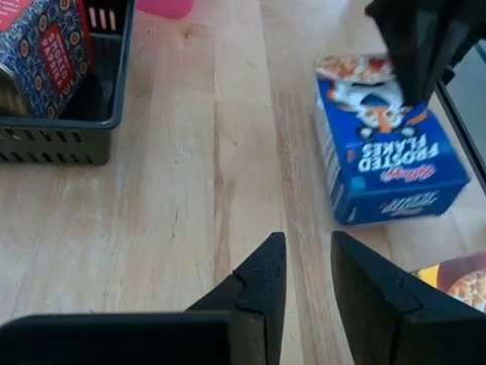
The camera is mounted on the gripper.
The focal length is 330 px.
Which side is the blue box @ (396,172) on compared to the patterned box @ (20,46) in the image, right or left? Right.
Does the blue box @ (396,172) have a width below 0.2m? (Y/N) Y.
In terms of the image's left and right, which way does the yellow box @ (483,278) go to reach the blue box @ (396,172)? Left.
To bring the blue box @ (396,172) over to the yellow box @ (483,278), does the robot need to move it down or up in the image? Down.
To reach the patterned box @ (20,46) in this image, which way should the blue box @ (396,172) go vertically? Up.
